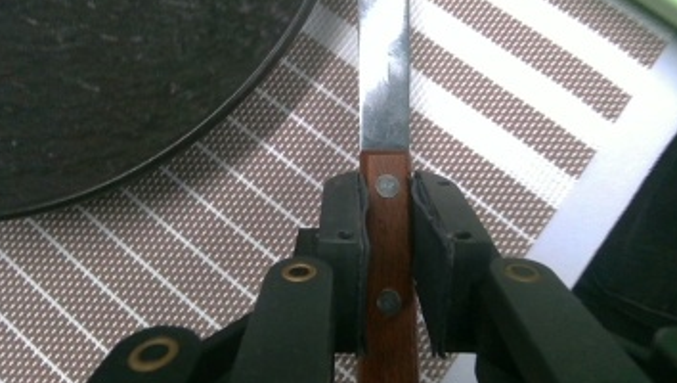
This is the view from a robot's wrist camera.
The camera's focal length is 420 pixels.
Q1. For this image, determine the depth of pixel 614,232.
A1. 132 mm

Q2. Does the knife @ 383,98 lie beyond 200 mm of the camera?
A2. no

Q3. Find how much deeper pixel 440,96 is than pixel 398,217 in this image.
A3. 40 mm

